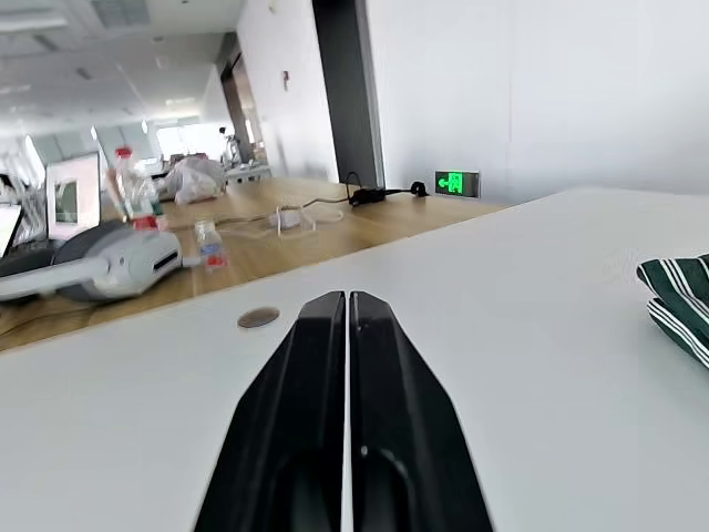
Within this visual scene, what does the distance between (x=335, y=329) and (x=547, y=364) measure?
245mm

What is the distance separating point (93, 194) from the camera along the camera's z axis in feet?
2.832

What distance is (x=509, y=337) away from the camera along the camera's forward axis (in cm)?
29.6

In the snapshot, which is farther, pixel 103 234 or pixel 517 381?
pixel 103 234

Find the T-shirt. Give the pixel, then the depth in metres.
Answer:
(678, 297), 0.264 metres

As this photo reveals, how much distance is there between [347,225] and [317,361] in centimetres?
68.2

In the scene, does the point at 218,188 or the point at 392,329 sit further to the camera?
the point at 218,188

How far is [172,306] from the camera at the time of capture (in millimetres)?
451

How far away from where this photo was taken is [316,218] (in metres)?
0.818

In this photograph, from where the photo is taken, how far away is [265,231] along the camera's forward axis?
0.776 metres

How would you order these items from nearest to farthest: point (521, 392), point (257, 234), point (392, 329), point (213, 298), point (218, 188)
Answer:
point (392, 329) < point (521, 392) < point (213, 298) < point (257, 234) < point (218, 188)

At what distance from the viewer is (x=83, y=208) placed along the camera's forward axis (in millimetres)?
886

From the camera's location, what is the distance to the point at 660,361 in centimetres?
24.3

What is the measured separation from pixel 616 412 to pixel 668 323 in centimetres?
10.6

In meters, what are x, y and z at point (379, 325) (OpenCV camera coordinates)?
(0.005, 0.009, 0.073)

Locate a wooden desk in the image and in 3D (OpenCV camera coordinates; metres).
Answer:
(356,225), at (-0.003, -0.131, 0.721)

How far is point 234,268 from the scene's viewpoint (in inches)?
22.38

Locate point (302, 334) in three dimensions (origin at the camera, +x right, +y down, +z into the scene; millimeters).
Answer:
(-12, 10, 71)

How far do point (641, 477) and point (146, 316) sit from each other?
49.6cm
